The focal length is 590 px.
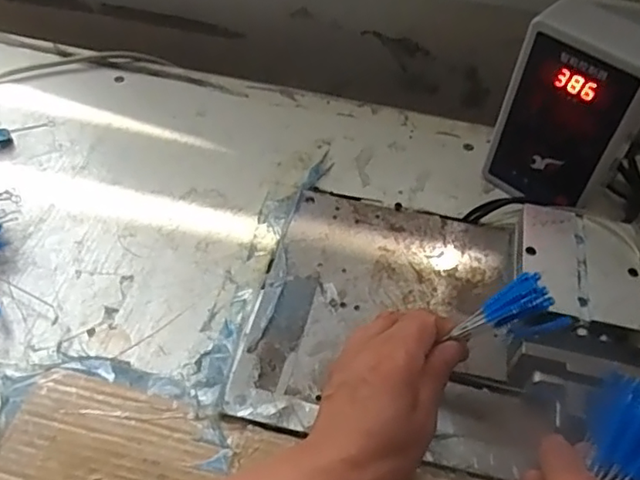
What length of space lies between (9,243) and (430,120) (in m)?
0.434

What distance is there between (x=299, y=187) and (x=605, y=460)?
35.1 centimetres

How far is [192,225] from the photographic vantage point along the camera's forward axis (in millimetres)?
539

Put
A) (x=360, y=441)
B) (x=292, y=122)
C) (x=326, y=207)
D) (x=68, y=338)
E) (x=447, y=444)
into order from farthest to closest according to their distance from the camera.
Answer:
(x=292, y=122)
(x=326, y=207)
(x=68, y=338)
(x=447, y=444)
(x=360, y=441)

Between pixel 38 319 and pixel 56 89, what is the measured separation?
0.992ft

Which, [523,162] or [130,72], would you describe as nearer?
[523,162]

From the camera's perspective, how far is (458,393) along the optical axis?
0.433m

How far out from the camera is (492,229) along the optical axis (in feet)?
1.777

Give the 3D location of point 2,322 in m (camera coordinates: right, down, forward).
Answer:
(-0.245, 0.064, 0.469)

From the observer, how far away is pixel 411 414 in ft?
1.150

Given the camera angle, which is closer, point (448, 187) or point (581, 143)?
point (581, 143)

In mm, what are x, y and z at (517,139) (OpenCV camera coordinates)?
(185, -94, 541)

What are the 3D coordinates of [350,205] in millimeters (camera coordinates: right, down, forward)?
(29, -32, 553)

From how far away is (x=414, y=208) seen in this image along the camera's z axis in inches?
21.98

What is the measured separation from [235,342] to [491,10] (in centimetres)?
46.9

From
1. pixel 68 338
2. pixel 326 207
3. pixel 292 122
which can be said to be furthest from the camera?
pixel 292 122

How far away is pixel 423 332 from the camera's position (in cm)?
37.3

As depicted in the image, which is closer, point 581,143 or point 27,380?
point 27,380

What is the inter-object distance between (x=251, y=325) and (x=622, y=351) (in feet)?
0.918

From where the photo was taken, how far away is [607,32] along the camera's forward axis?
17.45 inches

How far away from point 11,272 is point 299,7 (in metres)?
0.435

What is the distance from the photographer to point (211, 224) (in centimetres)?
54.0

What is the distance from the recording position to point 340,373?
381 mm
